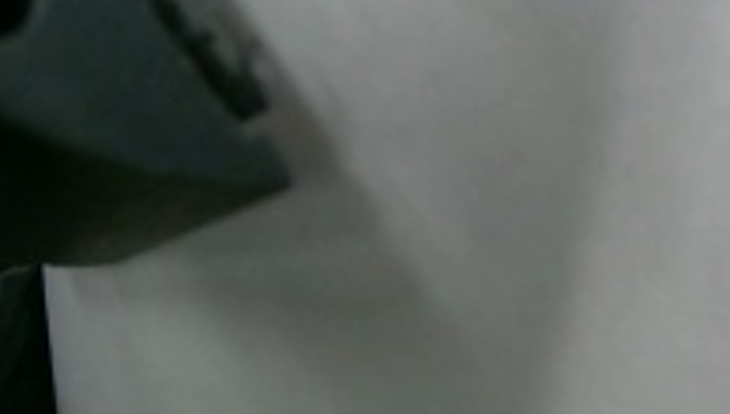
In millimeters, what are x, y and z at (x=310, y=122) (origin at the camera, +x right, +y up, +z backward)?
(-4, 6, -52)

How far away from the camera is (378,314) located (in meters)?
0.056

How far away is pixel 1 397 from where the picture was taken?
0.069 m

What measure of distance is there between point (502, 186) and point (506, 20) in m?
0.011

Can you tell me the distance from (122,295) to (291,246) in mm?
14

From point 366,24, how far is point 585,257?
0.069 feet

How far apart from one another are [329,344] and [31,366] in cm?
3.1

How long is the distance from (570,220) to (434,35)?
0.049 feet

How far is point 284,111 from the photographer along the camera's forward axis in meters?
0.052

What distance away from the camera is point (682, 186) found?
0.175 feet

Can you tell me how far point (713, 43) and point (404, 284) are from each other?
0.025m

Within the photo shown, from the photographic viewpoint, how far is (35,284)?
72 millimetres

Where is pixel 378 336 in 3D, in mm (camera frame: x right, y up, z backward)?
(1, -9, -56)

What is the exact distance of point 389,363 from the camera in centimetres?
5.7

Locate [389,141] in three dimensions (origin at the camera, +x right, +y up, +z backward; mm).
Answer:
(2, 4, -52)

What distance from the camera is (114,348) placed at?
0.206 ft

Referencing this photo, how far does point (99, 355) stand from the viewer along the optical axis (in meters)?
0.064

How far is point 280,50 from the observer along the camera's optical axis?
0.168ft
